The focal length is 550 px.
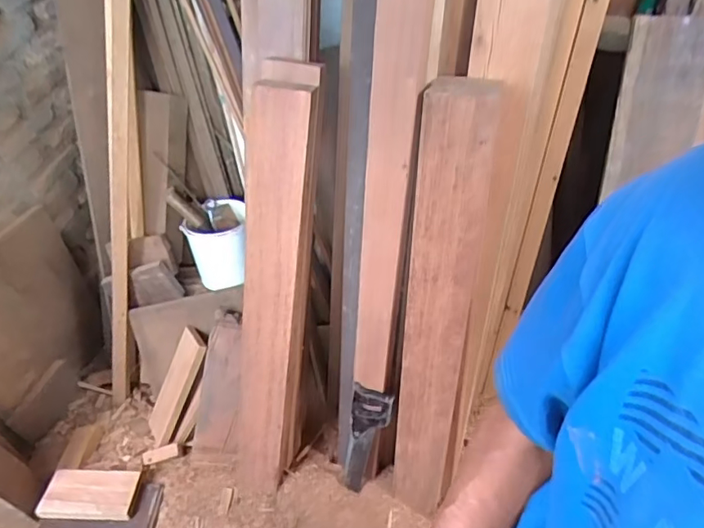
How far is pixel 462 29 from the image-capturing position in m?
1.191

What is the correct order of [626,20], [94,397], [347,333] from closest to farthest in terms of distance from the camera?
[347,333]
[626,20]
[94,397]

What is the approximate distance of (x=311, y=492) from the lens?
1.283m

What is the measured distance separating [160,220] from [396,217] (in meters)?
0.704

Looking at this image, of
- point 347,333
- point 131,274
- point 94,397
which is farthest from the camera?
point 94,397

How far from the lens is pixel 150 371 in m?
1.497

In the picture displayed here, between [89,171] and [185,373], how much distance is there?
1.793 feet

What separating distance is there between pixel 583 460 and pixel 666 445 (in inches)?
2.82

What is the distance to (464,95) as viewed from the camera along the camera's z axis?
30.01 inches

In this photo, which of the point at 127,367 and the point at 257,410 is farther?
the point at 127,367

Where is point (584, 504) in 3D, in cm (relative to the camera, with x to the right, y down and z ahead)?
(13.6, 14.0, 31.8)

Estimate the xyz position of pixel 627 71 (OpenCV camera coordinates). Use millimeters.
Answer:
(548, -383, 1083)

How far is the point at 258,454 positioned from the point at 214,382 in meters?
0.235

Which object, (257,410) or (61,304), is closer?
(257,410)

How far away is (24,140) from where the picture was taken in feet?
4.218

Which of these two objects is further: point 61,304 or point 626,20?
point 61,304

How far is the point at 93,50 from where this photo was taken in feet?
3.654

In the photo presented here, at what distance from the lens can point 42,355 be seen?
142.9cm

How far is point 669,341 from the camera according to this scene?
225 millimetres

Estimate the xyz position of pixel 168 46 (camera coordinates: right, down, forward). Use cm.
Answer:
(-41.5, -48.9, 123.0)

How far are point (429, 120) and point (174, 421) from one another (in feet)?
3.513

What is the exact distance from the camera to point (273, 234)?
988 mm

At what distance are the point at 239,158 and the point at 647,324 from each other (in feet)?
4.155
